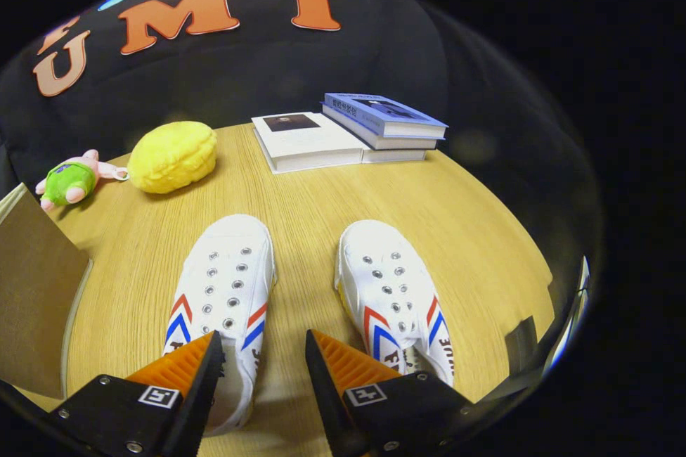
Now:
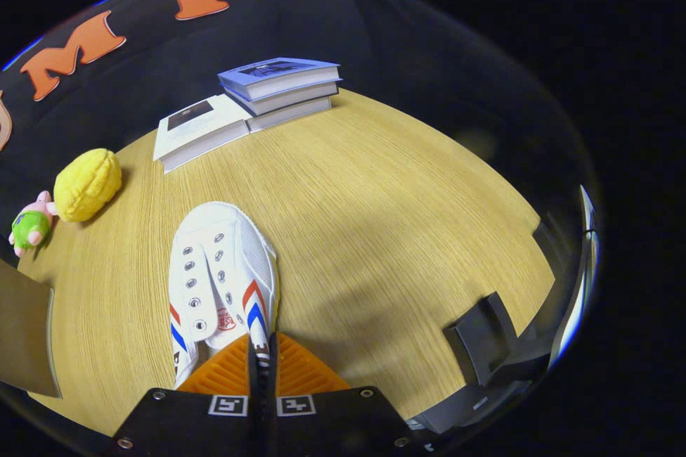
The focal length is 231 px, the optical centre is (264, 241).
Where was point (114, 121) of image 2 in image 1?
[193, 103]
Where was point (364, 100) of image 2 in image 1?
[449, 161]
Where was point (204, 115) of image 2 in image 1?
[314, 130]
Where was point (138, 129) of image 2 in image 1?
[214, 119]
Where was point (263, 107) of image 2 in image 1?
[383, 144]
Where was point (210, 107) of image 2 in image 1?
[314, 124]
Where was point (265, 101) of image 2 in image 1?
[388, 140]
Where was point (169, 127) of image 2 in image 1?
[272, 129]
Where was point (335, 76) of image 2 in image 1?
[441, 136]
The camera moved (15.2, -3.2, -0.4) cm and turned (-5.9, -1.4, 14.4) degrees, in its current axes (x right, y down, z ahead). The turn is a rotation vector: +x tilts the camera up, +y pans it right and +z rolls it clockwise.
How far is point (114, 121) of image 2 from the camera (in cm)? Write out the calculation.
Match in image 1: (193, 103)
Lens distortion: too large to triangulate
Depth by eye: about 49.2 cm
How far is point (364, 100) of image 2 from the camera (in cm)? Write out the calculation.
Match in image 1: (449, 161)
Lens distortion: too large to triangulate
Depth by eye: about 33.6 cm
